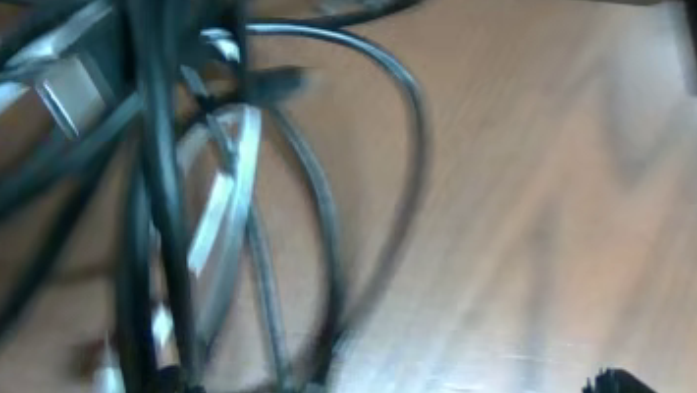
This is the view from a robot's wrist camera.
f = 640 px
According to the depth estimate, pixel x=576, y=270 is 273 millimetres from the camera.
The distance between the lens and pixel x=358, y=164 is 244 millimetres.
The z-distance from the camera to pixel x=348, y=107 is 247 millimetres.
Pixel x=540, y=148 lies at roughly 278 millimetres from the camera.
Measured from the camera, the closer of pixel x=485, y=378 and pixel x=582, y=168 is pixel x=485, y=378.
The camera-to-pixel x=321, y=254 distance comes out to 232 millimetres.
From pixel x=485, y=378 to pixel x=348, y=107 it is 118 millimetres.
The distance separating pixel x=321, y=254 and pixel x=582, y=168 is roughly 133 millimetres.
